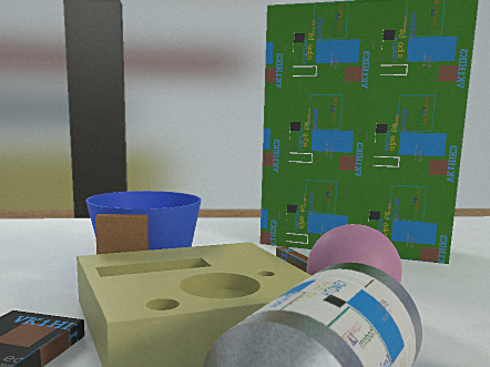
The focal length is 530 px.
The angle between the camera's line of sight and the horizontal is 7°.
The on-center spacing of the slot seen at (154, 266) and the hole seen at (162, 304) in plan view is 0.076 m.
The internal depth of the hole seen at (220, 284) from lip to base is 0.012 m.
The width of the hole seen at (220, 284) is 0.052 m.
